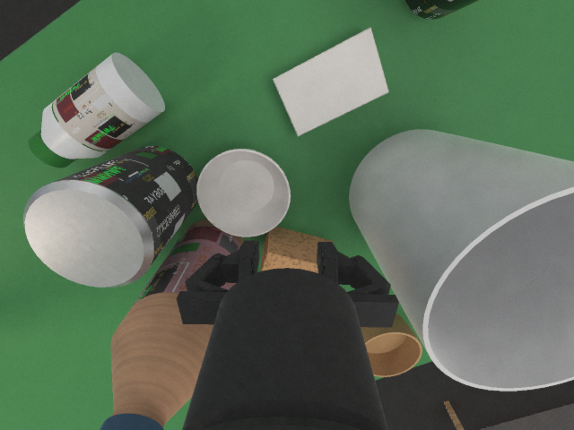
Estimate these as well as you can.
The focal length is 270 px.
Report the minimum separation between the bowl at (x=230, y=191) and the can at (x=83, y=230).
0.5 centimetres
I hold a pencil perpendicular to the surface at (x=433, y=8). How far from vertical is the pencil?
90°
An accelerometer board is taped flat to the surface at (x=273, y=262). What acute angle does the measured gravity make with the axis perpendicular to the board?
0°
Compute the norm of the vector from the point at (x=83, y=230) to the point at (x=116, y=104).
9.2 centimetres
